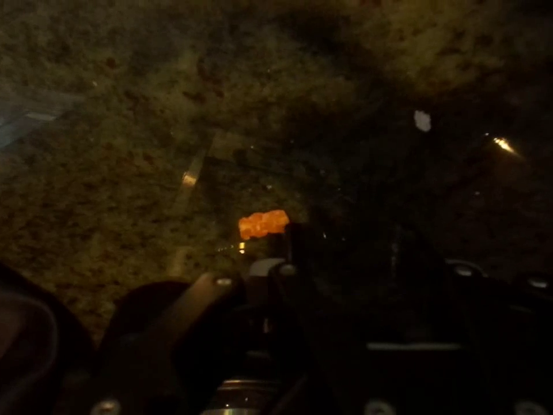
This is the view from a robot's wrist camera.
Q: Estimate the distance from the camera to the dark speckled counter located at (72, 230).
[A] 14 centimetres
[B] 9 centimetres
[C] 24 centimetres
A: [C]
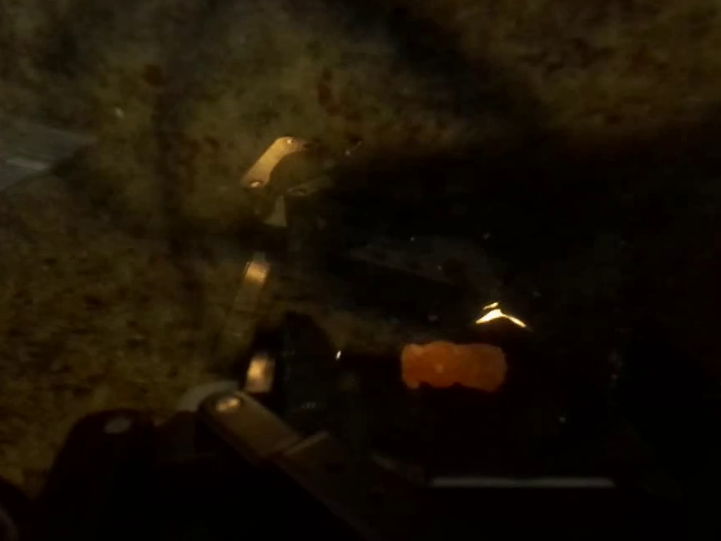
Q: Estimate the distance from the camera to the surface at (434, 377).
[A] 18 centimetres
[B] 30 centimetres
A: [A]
